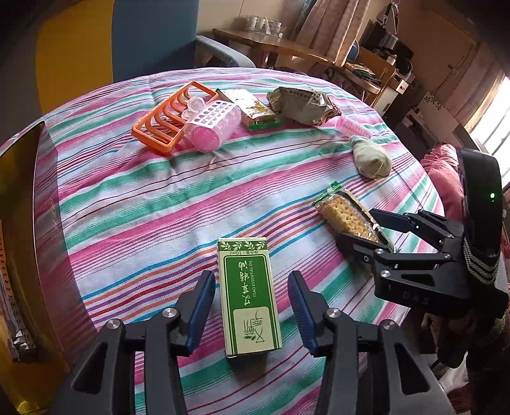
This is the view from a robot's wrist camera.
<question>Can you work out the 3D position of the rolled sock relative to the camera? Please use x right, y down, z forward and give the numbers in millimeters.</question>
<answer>[159, -85, 213]</answer>
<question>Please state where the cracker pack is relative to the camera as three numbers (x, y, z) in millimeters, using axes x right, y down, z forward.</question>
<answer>[87, -8, 168]</answer>
